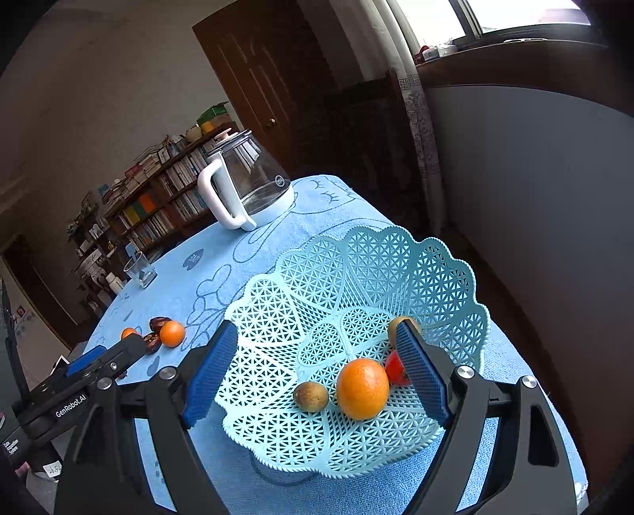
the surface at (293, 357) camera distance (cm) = 22
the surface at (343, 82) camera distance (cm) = 120
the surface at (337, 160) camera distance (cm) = 182
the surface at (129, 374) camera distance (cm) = 29
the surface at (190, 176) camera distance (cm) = 170
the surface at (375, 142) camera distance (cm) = 113
